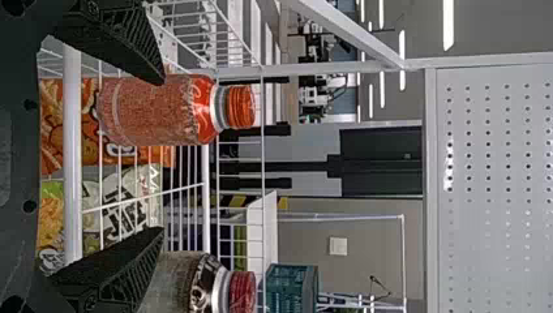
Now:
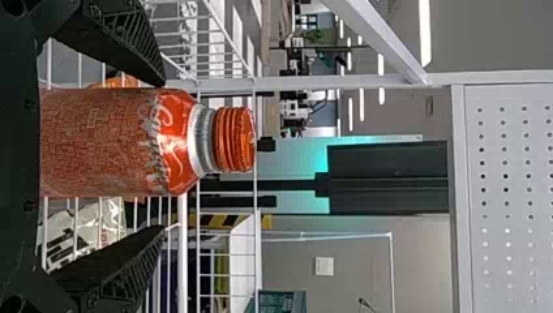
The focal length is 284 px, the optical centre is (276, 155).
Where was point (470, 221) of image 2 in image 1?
[438, 181]
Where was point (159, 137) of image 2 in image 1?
[193, 104]
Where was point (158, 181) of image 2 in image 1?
[192, 133]
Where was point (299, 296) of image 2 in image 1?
[311, 270]
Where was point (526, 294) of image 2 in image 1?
[482, 240]
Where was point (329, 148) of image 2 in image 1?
[341, 131]
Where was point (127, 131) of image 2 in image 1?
[174, 100]
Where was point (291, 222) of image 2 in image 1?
[306, 204]
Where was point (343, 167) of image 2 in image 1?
[354, 150]
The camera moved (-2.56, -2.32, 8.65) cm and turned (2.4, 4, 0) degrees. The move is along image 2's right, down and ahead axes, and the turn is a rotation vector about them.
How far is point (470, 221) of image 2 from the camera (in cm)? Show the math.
Match in image 1: (438, 181)
Lens distortion: small
Without the rotation = (438, 181) rotated by (-2.4, -4, 0) degrees = (413, 192)
Shift in x = 413 - 470 = -57 px
Pixels from centre = 413 - 276 = 137 px
Depth = (focal length * move right - pixels from centre * move ahead) / shift = (284 * (-2.56) - 137 * 8.65) / (-57) = (-727.04 - 1185.05) / (-57) = -1912.09 / (-57) = 33.5 cm
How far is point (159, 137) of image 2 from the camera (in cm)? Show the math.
Match in image 1: (193, 104)
Lens distortion: small
Without the rotation = (193, 104) rotated by (-2.4, -4, 0) degrees = (172, 115)
Shift in y = 115 - 137 = -22 px
Pixels from centre = 115 - 155 = -40 px
Depth = (focal length * move down - pixels from centre * move ahead) / shift = (284 * (-2.32) - (-40) * 8.65) / (-22) = (-658.88 - (-346)) / (-22) = -312.88 / (-22) = 14.2 cm
